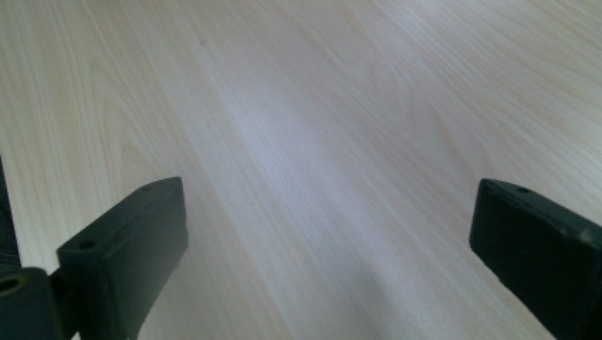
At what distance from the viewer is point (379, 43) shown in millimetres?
235

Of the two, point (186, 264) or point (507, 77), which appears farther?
point (507, 77)

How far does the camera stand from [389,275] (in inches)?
6.41

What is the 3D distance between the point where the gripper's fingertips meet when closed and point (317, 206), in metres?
0.07

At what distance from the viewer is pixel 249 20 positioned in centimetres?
24.7

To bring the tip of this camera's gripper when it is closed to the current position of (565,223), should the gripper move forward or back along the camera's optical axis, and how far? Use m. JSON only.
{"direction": "back", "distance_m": 0.042}

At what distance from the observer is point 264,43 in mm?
236

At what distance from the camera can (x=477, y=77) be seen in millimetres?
220

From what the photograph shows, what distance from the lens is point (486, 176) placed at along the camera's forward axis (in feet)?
0.61

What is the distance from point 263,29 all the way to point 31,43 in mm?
179

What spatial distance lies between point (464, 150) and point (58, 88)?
280mm

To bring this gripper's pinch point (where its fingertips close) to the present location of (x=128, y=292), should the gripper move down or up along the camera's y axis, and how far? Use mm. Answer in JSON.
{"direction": "down", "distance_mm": 19}

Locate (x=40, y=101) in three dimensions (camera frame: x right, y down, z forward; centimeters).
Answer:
(-18.1, -4.8, 21.3)

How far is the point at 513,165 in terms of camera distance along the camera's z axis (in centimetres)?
19.0

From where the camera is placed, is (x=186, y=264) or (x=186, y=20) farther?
(x=186, y=20)

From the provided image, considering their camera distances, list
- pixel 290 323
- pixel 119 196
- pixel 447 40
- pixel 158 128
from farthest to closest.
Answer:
pixel 447 40, pixel 158 128, pixel 119 196, pixel 290 323

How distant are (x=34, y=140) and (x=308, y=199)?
0.18 metres

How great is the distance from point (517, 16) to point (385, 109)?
0.489 feet

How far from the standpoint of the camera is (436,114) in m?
0.21

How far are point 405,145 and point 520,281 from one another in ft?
0.41

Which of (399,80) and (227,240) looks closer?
(227,240)

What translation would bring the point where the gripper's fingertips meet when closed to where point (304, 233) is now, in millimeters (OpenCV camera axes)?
(-7, 29, 61)

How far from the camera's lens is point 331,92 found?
21.5 centimetres

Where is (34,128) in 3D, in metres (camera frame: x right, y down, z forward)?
(-0.177, -0.028, 0.203)

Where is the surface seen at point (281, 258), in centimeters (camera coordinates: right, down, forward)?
(-1.0, 4.8, 16.7)

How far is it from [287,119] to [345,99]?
43 millimetres

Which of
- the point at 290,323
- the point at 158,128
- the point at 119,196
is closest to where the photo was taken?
the point at 290,323
